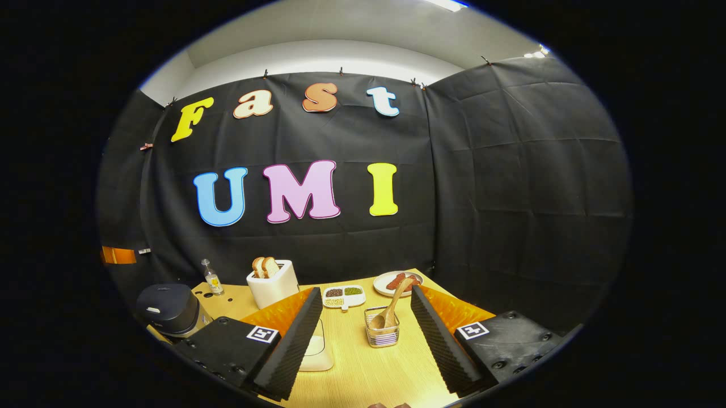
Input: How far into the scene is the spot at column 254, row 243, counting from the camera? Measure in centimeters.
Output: 79.1 cm
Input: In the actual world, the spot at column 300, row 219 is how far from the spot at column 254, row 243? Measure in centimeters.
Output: 29.1 cm
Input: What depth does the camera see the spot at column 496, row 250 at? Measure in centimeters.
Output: 79.7 cm
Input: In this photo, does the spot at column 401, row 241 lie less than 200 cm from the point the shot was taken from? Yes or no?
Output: yes
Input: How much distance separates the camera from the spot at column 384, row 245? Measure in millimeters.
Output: 1016 mm
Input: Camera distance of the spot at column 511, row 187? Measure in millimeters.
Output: 724 mm
